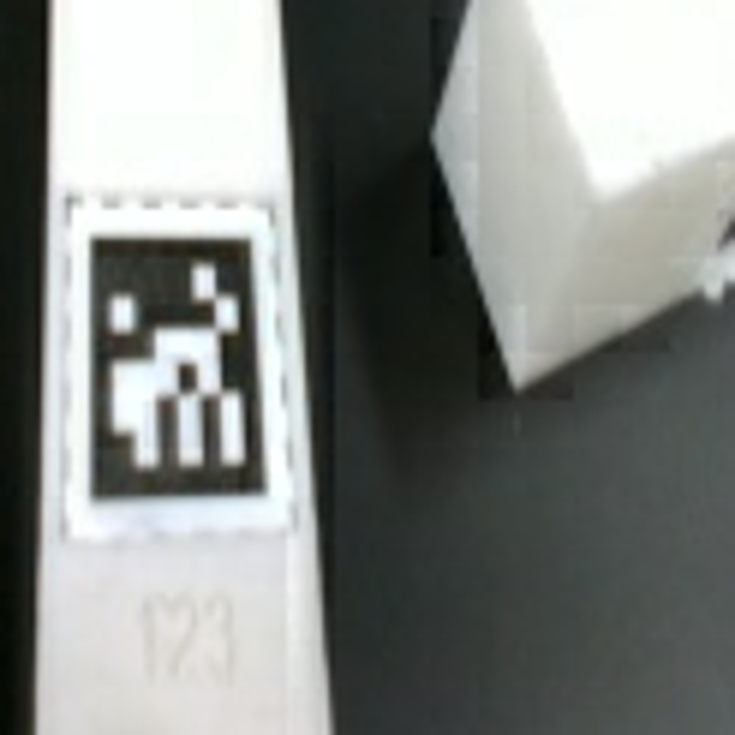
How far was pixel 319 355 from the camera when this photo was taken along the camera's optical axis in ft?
0.486

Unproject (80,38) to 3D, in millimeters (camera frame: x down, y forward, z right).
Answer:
(-24, 117, -37)

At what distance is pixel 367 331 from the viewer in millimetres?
152

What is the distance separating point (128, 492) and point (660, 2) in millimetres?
90

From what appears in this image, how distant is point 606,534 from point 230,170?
71mm

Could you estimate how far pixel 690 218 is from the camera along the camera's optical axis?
15.0cm

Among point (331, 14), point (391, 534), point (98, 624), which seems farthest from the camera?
point (331, 14)

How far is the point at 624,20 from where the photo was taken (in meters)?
0.140

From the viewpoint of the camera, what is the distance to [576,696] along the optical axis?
143 mm

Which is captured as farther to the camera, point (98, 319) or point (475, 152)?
point (475, 152)

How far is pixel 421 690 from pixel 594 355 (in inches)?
1.87

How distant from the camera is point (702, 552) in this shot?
6.13 inches

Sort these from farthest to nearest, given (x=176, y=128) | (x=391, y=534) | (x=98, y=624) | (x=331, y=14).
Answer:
(x=331, y=14) → (x=391, y=534) → (x=176, y=128) → (x=98, y=624)

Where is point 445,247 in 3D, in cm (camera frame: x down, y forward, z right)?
(-1.1, 16.0, 1.3)

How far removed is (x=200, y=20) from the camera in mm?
122

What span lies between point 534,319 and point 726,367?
0.136 feet

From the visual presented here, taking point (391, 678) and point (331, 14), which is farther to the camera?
point (331, 14)

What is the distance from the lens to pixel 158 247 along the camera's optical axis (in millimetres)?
112

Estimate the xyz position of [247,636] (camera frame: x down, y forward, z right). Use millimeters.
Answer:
(16, 101, -13)

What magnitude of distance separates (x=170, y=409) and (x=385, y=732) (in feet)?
0.149

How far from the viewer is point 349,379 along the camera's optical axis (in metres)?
0.149
